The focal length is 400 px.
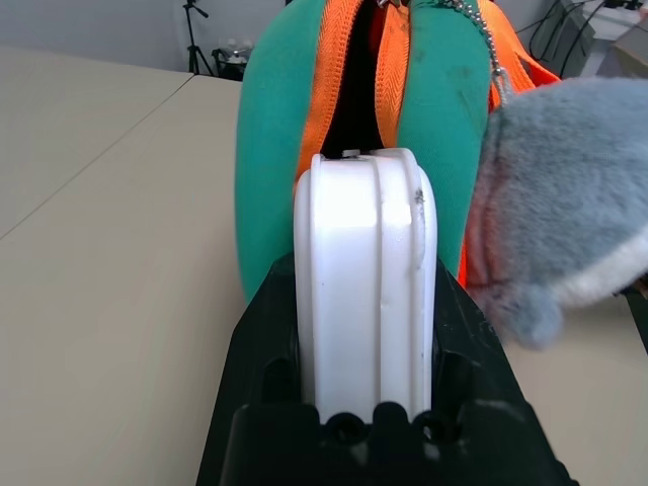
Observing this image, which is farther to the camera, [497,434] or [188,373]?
[188,373]

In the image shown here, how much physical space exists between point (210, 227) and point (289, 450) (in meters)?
0.363

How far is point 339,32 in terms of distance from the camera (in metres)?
0.129

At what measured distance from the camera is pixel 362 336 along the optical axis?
0.081 meters

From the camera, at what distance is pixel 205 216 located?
41.1cm

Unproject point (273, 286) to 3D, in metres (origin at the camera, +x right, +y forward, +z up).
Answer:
(-0.012, 0.097, -0.010)

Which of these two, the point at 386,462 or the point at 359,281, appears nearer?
the point at 386,462

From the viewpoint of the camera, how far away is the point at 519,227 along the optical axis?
127 mm

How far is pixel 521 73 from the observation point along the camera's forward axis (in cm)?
15.2

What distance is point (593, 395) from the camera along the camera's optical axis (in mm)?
305

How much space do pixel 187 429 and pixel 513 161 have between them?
9.72 inches

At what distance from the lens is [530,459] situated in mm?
57

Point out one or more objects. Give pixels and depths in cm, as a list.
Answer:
- orange zip edging (326, 80): 13.0 cm

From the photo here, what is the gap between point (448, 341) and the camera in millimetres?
79

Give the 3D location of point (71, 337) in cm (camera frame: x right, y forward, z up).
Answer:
(-18.9, 29.6, -6.9)

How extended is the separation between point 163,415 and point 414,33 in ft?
0.864

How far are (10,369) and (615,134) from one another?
0.360 meters

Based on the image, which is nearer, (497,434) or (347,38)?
(497,434)
